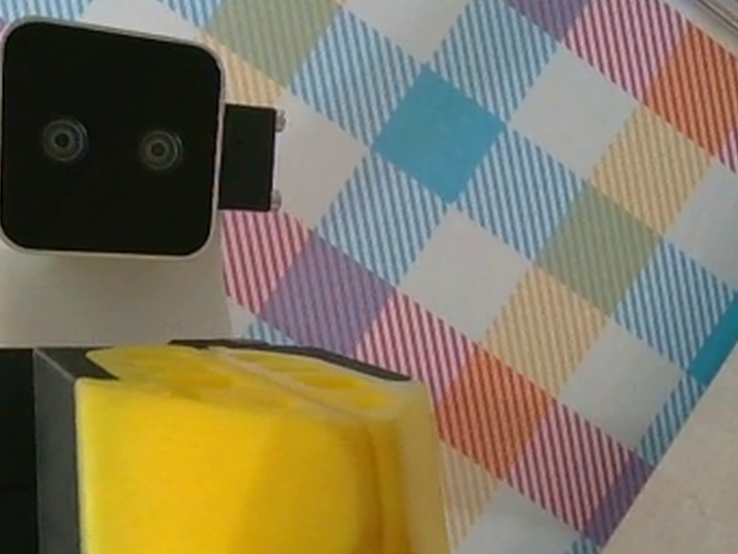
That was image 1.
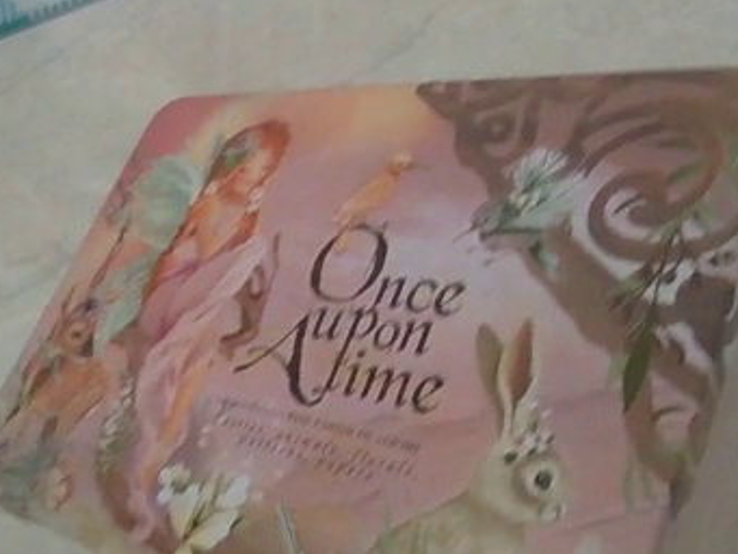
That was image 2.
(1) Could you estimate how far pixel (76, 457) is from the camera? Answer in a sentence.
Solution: Pixel (76, 457) sits 28 centimetres from the camera.
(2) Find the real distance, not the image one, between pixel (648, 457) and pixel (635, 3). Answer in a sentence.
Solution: From pixel (648, 457) to pixel (635, 3) it is 26 centimetres.
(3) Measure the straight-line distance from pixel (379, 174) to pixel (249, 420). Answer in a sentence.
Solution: As the crow flies, pixel (379, 174) to pixel (249, 420) is 9 centimetres.
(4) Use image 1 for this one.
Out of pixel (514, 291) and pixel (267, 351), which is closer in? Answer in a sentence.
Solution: In the comparison between pixel (514, 291) and pixel (267, 351), the closer to the camera is pixel (267, 351).
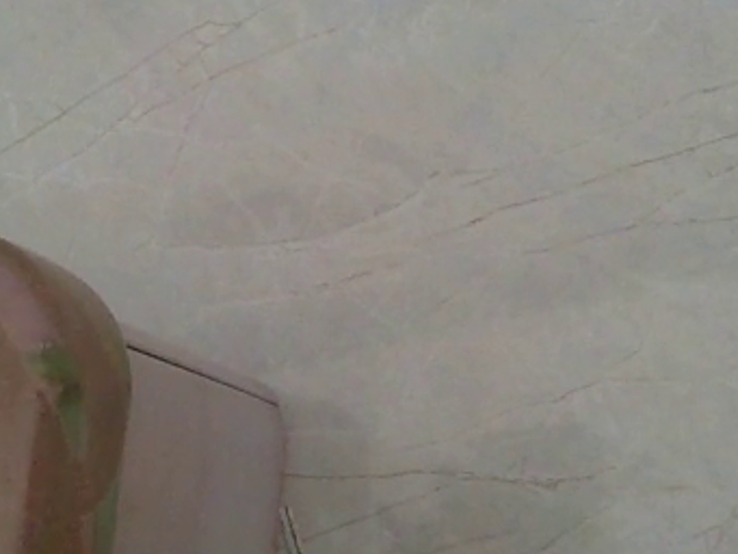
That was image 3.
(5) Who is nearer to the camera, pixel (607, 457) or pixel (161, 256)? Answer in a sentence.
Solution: When pixel (607, 457) and pixel (161, 256) are compared by distance to the camera, the closer is pixel (607, 457).
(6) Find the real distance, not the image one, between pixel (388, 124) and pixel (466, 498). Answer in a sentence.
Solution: In the real scene, pixel (388, 124) and pixel (466, 498) are separated by 7 centimetres, point to point.
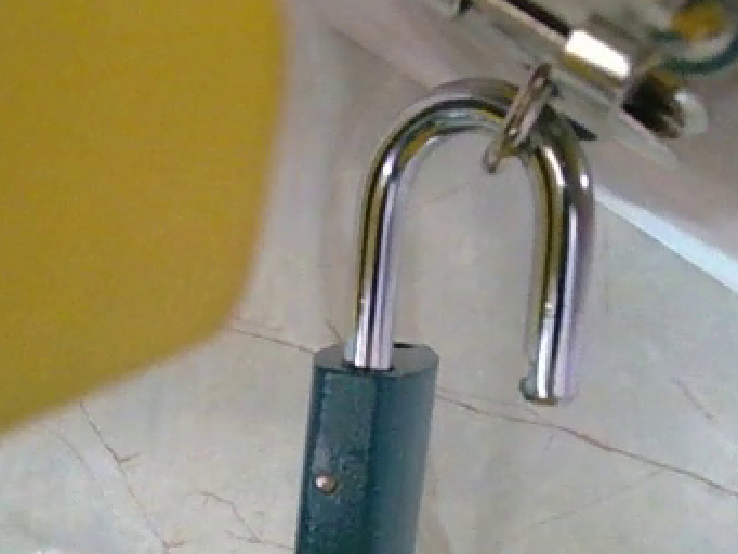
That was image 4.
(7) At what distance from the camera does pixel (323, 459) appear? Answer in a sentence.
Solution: In camera coordinates, pixel (323, 459) has a depth of 8 centimetres.
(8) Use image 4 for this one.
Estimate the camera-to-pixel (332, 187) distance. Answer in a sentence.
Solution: The distance between the lens and pixel (332, 187) is 12 centimetres.
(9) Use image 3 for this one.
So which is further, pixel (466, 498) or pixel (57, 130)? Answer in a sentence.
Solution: Between pixel (466, 498) and pixel (57, 130), the more distant from the lens is pixel (57, 130).
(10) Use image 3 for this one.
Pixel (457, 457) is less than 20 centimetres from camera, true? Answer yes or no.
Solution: yes
